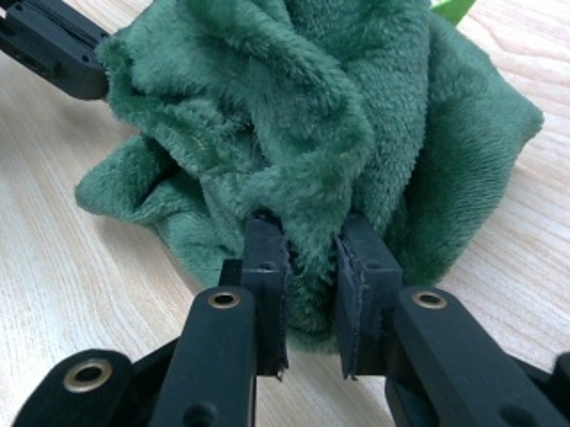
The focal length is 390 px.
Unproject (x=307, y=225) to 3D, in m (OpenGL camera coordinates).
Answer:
(0.005, -0.003, -0.085)

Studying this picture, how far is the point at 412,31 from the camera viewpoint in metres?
0.096

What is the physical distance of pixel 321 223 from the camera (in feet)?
0.280

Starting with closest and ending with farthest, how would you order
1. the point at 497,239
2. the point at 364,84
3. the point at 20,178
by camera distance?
the point at 364,84 → the point at 497,239 → the point at 20,178

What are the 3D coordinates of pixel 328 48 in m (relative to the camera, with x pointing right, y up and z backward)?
(0.010, 0.038, -0.089)

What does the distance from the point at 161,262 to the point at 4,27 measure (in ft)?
0.350

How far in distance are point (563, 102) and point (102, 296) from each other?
0.639 feet

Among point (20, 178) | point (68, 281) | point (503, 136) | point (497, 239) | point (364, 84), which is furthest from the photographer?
point (20, 178)

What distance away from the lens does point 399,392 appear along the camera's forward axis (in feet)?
0.219

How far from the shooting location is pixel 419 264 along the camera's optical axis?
99 millimetres

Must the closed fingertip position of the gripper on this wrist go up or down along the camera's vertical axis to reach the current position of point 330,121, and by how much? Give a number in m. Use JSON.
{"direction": "up", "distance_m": 0.026}

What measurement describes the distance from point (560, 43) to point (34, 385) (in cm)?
24.9

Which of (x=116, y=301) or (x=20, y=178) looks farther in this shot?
(x=20, y=178)

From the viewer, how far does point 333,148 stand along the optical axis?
3.25 inches

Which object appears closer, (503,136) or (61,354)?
(503,136)

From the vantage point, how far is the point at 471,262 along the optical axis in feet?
0.425

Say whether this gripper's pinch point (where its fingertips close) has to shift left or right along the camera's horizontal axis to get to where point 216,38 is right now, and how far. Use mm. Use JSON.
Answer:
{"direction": "left", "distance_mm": 22}

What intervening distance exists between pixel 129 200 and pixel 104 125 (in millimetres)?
96

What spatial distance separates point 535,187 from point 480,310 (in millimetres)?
51

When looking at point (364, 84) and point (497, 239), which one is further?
point (497, 239)

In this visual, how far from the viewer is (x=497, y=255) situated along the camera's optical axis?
0.129 meters

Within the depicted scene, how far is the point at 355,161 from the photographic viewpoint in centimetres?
8.2

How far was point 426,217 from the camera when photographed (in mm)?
97

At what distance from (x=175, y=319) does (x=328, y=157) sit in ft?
0.290

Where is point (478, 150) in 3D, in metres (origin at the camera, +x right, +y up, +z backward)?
(0.054, 0.018, -0.109)

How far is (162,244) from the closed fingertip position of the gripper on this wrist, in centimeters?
6.8

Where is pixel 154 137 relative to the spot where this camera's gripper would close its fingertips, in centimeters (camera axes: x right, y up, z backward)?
(-4.5, 3.0, -0.6)
